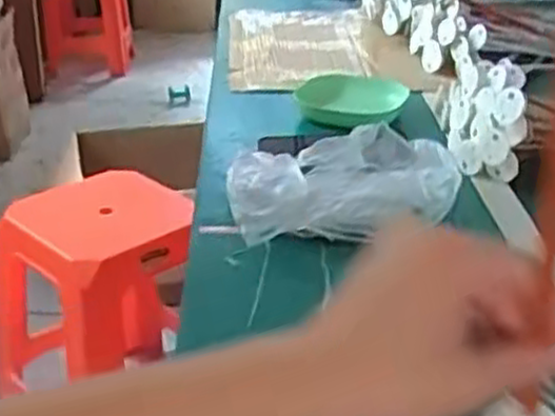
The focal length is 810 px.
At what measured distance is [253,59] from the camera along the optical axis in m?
1.35

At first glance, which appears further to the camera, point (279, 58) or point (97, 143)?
point (97, 143)

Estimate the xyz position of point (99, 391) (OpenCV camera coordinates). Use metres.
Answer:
(-0.073, 0.075, 0.338)

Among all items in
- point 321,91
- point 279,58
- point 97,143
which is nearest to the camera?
point 321,91

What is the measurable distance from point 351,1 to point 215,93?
29.23 inches

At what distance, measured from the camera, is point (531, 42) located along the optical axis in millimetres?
1490

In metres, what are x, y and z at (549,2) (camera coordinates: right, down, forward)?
(0.644, -0.488, 1.881)

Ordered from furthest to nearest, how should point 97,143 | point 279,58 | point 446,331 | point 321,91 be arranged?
point 97,143 → point 279,58 → point 321,91 → point 446,331

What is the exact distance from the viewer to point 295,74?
49.66 inches

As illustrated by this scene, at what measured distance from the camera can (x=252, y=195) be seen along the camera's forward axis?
794 mm

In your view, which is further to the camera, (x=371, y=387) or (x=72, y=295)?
(x=72, y=295)

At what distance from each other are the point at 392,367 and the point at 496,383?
0.152ft

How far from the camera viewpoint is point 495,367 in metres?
0.33

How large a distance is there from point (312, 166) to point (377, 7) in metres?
0.88

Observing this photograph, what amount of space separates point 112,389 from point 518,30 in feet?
4.38

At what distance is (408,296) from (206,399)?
0.09 metres

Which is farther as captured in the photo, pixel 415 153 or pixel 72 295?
pixel 72 295

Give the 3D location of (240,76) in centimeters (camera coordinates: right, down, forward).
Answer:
(-5.8, -21.0, 130.0)

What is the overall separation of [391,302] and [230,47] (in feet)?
3.91

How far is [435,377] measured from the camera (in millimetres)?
328

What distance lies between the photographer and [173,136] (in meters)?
2.35

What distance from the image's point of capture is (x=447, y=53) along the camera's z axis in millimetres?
1301

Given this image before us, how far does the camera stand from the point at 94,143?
237.9 cm
